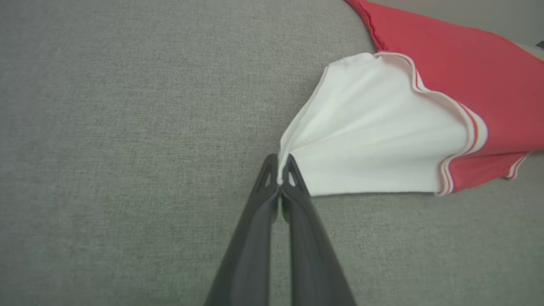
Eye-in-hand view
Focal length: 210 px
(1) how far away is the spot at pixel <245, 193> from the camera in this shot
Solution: 12.9 centimetres
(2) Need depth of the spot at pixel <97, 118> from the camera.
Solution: 13.2 centimetres
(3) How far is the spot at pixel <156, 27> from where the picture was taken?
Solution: 17.2 centimetres
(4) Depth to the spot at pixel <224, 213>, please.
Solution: 12.2 centimetres
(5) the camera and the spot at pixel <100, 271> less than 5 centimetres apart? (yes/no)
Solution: no
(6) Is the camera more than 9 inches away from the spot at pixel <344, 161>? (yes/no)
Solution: no
